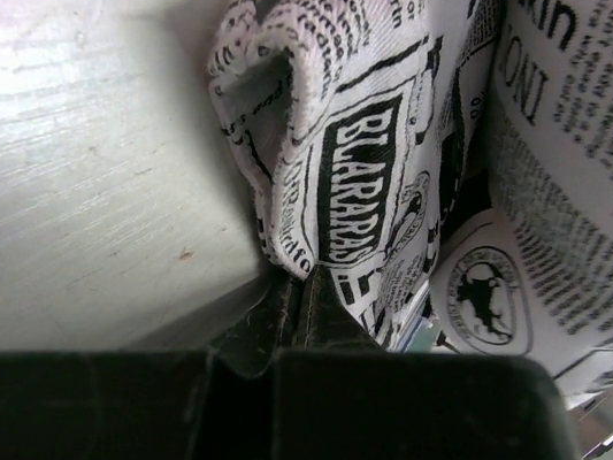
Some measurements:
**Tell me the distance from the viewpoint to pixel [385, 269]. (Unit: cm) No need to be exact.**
15 cm

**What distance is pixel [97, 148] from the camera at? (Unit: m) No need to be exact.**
0.07 m

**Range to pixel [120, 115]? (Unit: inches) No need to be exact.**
3 in

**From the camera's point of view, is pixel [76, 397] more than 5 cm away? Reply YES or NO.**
NO

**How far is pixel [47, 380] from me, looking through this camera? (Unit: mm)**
34 mm

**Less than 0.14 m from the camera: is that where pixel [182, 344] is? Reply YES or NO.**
YES

